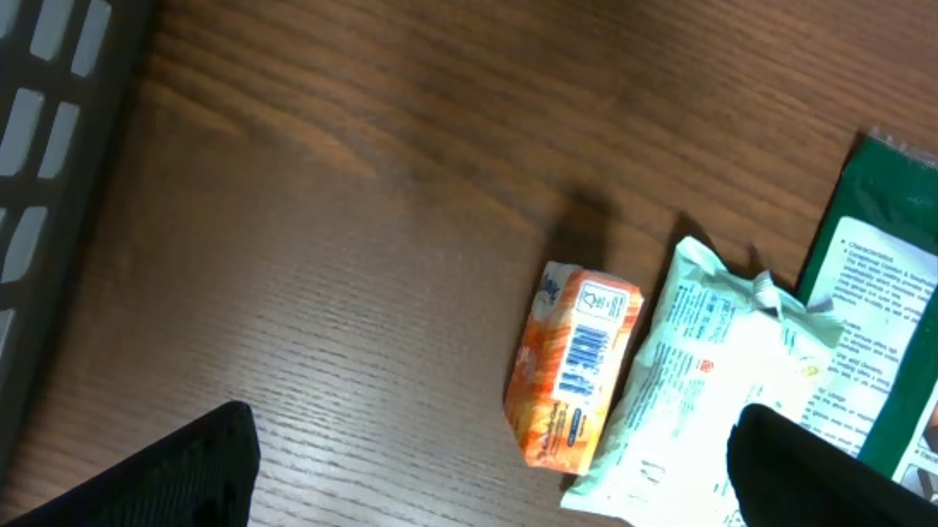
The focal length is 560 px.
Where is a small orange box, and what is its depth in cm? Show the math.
Position in the image: (585, 306)
Endpoints: (536, 465), (596, 273)
Size in the image = √((596 − 536)² + (465 − 273)²) = 201 px
Actual size ≈ 7.4 cm
Depth = focal length × actual size ÷ size in the image = 560 × 7.4 ÷ 201 = 20.6 cm
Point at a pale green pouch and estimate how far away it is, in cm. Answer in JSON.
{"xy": [734, 352], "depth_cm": 23.4}
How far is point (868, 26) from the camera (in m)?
0.269
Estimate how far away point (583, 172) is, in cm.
25.6
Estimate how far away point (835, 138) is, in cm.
26.8
